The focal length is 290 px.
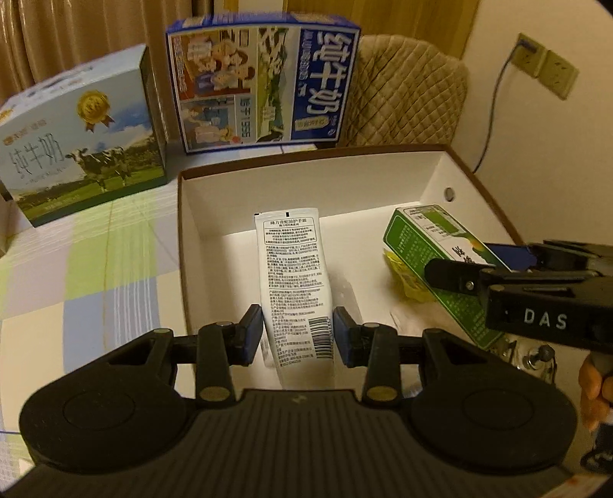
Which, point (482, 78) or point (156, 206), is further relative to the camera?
point (482, 78)

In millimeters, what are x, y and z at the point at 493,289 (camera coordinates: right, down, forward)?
(91, 21, 110)

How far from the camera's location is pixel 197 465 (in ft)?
0.123

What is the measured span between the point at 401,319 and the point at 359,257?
98mm

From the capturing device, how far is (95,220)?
0.360 metres

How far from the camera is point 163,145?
1.354 feet

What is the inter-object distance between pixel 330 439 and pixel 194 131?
0.472m

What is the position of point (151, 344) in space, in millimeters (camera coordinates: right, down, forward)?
(-50, 34, 84)

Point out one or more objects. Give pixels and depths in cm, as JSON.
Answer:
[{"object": "tube", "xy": [294, 284], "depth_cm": 16.7}, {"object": "box", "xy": [306, 180], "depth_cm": 32.6}]

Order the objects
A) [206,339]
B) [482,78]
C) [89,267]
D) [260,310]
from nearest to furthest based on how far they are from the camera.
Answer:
[206,339]
[260,310]
[89,267]
[482,78]

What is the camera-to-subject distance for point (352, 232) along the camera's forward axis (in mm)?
386

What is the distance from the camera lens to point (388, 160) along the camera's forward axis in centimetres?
33.6

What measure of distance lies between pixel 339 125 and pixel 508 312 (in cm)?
44.8

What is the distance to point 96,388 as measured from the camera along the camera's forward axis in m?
0.051

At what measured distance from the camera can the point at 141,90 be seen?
27.8cm

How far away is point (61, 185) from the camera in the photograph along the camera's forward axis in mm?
314

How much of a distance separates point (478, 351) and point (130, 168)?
17.44 inches

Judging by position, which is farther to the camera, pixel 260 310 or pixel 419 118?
pixel 419 118
